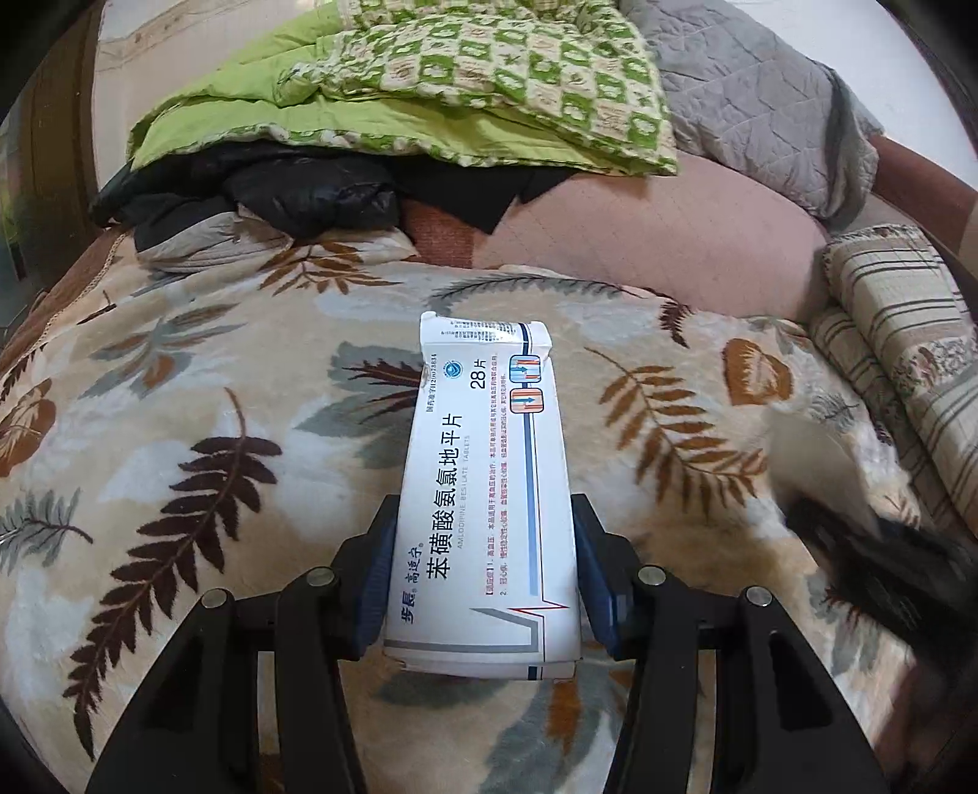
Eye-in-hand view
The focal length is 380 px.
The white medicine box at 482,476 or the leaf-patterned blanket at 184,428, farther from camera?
the leaf-patterned blanket

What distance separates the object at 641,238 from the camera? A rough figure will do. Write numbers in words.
forty centimetres

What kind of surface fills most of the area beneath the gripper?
It is a soft beige cover printed with brown, orange and grey leaves.

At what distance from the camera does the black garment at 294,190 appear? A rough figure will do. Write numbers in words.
twenty-eight centimetres

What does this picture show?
A black gripper holds a white medicine box with Chinese writing above a leaf-patterned cover, with a green checked quilt and other fabrics piled behind.

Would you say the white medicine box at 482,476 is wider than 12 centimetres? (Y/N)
N

